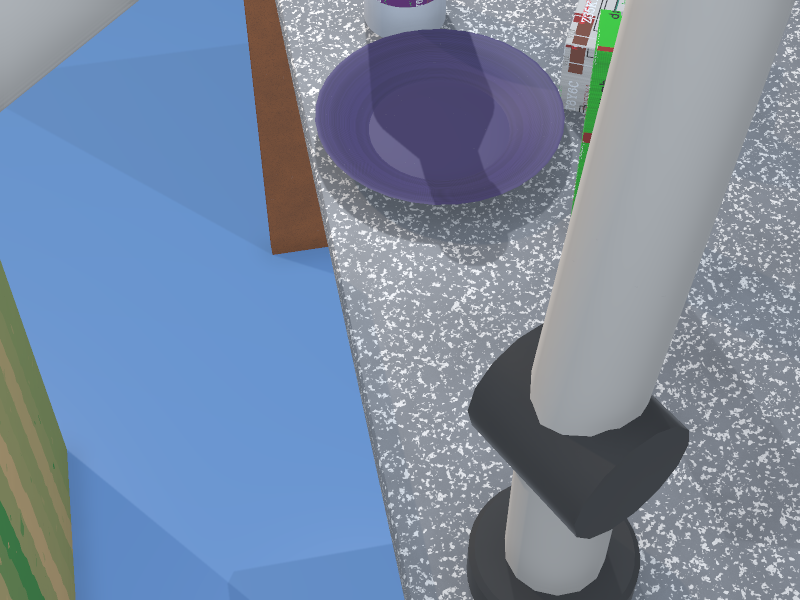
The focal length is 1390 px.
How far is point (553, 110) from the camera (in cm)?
118.7
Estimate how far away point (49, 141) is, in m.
2.349
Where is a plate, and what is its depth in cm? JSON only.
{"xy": [439, 116], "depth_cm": 120.6}
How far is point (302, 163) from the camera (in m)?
2.048
